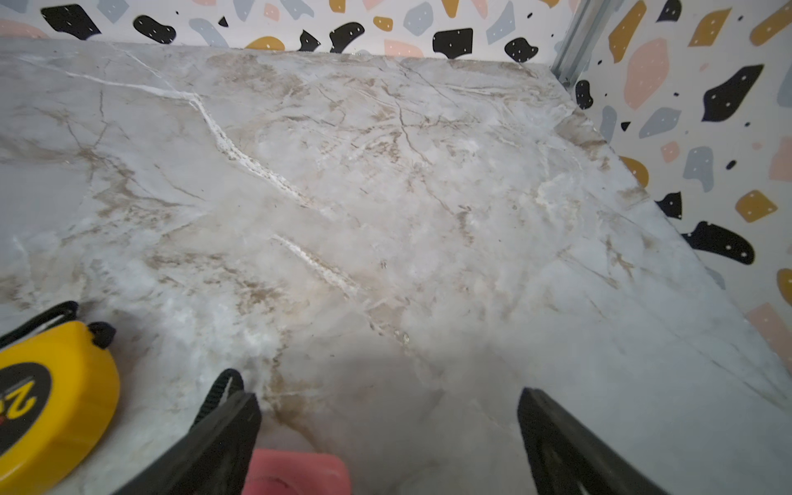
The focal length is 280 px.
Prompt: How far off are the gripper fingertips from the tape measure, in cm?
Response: I estimate 12.7 centimetres.

